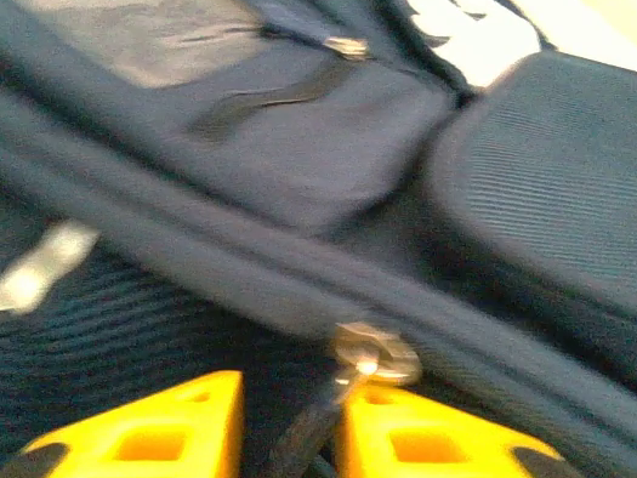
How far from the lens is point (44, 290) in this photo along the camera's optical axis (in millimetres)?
97

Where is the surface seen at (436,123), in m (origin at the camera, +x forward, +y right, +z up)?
(0.150, 0.036, 0.036)

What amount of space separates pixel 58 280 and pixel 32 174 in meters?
0.02

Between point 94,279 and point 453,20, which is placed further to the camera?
point 453,20

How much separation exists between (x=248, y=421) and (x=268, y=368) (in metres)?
0.01

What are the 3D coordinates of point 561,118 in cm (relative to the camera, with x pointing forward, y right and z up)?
(17.1, 8.5, 4.2)

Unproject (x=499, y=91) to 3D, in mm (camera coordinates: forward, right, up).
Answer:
(174, 65, 53)

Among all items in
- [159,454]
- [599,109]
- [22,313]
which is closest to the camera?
[159,454]

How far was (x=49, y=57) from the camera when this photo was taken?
108 mm

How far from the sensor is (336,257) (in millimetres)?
85

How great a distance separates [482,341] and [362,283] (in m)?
0.02

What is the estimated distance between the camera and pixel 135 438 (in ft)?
0.23

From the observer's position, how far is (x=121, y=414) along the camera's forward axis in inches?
2.84

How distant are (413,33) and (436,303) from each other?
0.505ft

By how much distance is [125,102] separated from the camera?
0.346 ft

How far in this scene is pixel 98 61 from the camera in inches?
4.64

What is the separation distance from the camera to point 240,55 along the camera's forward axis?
14.4 cm

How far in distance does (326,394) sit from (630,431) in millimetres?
45

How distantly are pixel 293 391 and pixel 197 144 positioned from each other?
0.06m

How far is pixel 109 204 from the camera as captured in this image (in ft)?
0.30

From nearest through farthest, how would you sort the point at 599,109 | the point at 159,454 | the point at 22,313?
the point at 159,454 → the point at 22,313 → the point at 599,109

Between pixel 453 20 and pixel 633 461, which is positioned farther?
pixel 453 20

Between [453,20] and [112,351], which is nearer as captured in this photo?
[112,351]
